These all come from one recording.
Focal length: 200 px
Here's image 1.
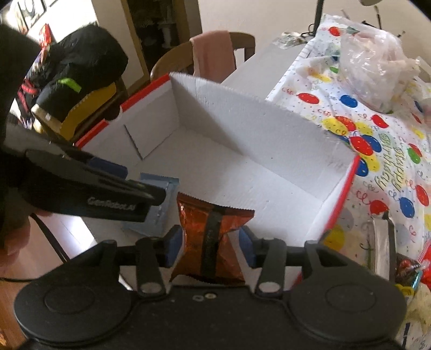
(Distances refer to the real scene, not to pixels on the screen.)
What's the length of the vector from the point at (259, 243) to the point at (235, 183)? About 183 millimetres
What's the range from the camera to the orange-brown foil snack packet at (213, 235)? About 190 millimetres
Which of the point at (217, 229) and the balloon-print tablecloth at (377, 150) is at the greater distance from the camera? The balloon-print tablecloth at (377, 150)
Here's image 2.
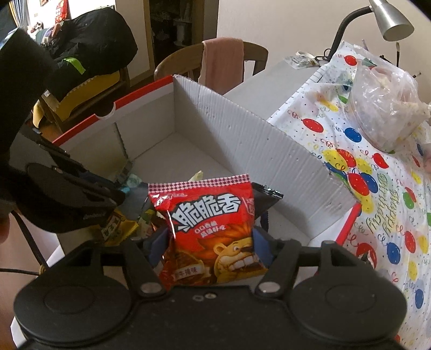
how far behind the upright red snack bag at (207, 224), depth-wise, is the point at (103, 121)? About 53 millimetres
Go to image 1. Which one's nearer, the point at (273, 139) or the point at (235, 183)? The point at (273, 139)
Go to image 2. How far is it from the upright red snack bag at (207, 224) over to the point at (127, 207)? About 112 millimetres
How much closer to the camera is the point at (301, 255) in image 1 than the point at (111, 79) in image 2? 1287 millimetres
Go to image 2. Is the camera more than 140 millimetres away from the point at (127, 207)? Yes
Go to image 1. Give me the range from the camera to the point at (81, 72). About 1077 millimetres
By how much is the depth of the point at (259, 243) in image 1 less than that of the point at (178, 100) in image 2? 173 millimetres
